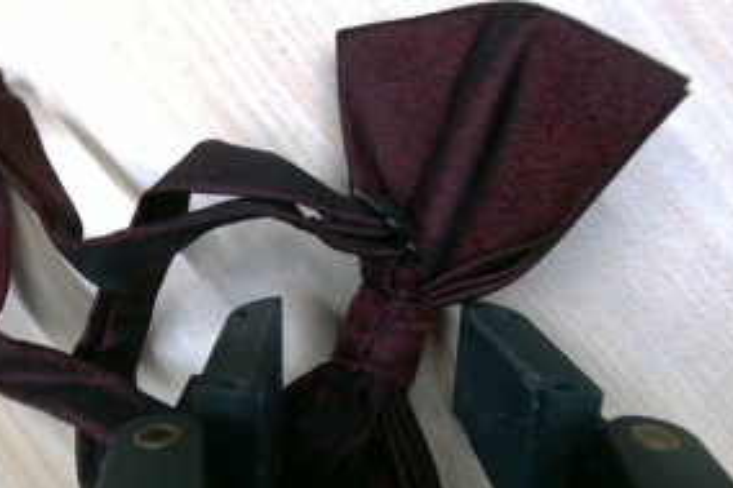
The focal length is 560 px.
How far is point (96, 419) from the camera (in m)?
0.094
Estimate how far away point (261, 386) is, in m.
0.074
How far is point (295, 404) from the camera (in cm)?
9.2
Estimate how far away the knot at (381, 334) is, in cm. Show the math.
Physical size ≈ 1.3 cm
Endpoints: (343, 322), (421, 348)
Apparent size = √((421 − 343)² + (348 − 322)²) = 82 px
Distance = focal length × physical size / apparent size = 560 × 1.3 / 82 = 8.9 cm
